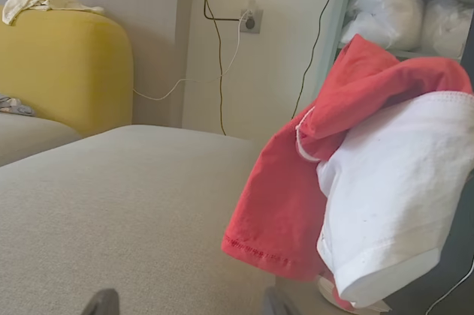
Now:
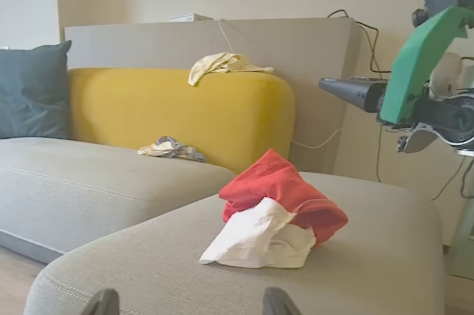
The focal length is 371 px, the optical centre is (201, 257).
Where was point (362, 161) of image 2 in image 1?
[209, 113]
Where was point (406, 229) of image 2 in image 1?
[240, 178]
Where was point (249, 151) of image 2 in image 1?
[86, 102]
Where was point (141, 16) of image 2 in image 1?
out of view
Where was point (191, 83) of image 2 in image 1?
[6, 22]
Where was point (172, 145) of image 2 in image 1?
out of view
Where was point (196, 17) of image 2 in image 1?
out of view
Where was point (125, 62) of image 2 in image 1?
out of view
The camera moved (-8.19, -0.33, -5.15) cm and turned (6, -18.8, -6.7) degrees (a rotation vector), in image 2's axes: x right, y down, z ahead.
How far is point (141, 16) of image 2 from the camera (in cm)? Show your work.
In image 1: out of view, so can't triangulate
Estimated depth: about 206.7 cm
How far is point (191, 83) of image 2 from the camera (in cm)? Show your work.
In image 1: (6, 22)
Lens distortion: too large to triangulate
Estimated depth: about 140.0 cm
